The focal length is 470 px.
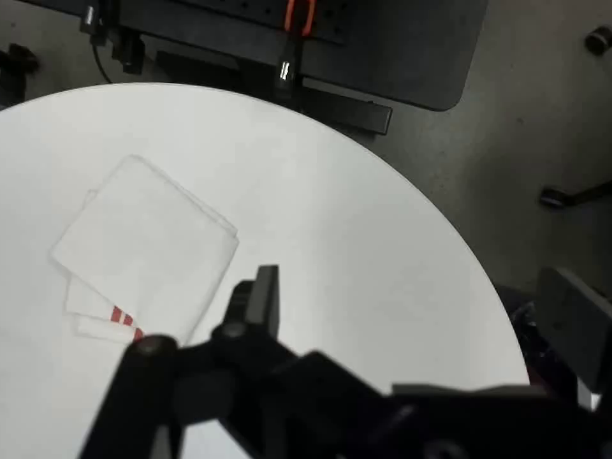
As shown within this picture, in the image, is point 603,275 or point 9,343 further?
point 603,275

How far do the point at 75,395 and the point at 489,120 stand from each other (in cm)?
113.6

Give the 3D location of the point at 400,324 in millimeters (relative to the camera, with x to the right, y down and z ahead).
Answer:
(109, 109, 536)

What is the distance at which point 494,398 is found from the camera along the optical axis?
0.10 metres

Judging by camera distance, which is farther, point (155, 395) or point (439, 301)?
point (439, 301)

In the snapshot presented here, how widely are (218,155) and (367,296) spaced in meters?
0.23

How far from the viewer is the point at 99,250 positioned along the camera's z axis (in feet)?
1.79

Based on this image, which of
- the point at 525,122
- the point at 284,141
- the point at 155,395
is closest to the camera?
the point at 155,395

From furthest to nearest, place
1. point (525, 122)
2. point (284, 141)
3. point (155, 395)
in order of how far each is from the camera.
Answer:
point (525, 122), point (284, 141), point (155, 395)

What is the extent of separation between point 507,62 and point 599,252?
570 mm

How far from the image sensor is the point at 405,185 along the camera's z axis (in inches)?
20.72

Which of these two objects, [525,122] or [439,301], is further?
[525,122]

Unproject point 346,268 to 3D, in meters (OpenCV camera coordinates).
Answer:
(0.047, 0.045, 0.535)

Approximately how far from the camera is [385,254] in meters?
0.53

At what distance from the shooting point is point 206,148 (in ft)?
1.75

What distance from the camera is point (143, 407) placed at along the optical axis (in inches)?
3.58

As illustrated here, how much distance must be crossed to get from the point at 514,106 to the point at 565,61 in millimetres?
177

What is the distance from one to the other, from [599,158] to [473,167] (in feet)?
1.10

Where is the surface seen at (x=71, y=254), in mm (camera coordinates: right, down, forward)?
(-270, 28, 547)

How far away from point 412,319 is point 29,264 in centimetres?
44.7

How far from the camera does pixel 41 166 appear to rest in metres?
0.54

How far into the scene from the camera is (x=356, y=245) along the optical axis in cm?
53.3

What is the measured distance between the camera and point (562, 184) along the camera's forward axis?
1241 mm
